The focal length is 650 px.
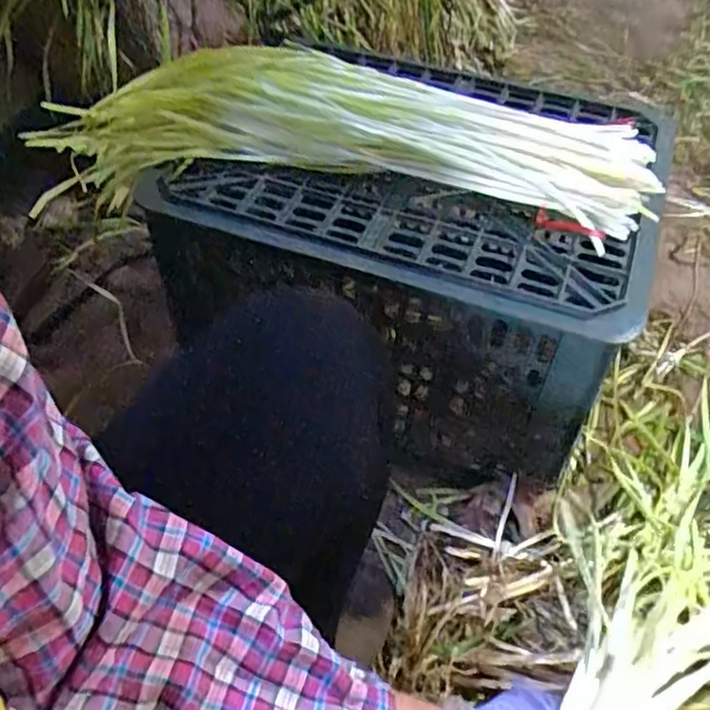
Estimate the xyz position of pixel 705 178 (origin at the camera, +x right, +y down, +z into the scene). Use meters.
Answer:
(0.640, -0.323, 1.195)

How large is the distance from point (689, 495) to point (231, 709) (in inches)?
24.39

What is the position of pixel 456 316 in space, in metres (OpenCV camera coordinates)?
(0.092, -0.035, 0.591)

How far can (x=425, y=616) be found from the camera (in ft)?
2.204

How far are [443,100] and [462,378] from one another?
0.277 meters

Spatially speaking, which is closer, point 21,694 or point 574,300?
point 21,694

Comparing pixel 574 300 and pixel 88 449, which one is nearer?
pixel 88 449

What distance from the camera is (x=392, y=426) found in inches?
30.39

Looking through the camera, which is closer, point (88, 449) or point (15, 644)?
point (15, 644)

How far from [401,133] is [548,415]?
320mm

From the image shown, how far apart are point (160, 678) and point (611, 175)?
0.571 metres

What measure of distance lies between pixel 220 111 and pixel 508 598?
0.584 meters

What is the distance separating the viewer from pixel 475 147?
0.623m

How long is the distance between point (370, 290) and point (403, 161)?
13.4 cm

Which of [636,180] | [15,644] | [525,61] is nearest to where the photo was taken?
[15,644]

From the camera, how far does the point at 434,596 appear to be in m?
0.685

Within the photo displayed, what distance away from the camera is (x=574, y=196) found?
60.9cm

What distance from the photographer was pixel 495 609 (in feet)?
2.163

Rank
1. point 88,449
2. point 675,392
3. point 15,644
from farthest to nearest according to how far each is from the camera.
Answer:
point 675,392 > point 88,449 > point 15,644

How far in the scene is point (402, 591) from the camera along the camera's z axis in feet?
2.302

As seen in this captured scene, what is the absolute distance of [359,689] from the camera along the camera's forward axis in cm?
35.9

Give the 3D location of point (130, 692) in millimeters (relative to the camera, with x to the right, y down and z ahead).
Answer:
(-108, 163, 316)

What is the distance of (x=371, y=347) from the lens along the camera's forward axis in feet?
2.252
